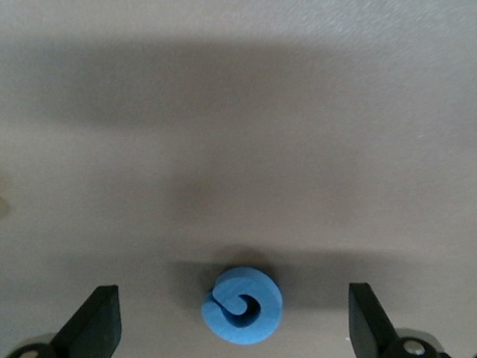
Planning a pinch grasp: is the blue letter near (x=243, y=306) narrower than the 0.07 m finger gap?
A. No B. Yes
B. Yes
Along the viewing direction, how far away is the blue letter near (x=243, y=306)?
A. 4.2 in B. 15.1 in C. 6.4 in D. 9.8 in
C. 6.4 in
